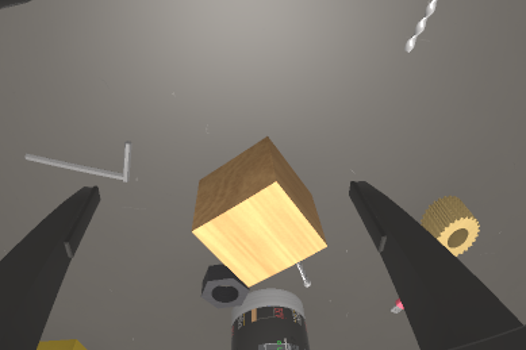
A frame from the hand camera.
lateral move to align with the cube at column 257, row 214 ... Right 14 millimeters
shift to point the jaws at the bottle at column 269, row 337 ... Right 27 millimeters, then down 104 millimeters
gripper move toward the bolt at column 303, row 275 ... Right 50 millimeters, then down 88 millimeters, then forward 43 millimeters
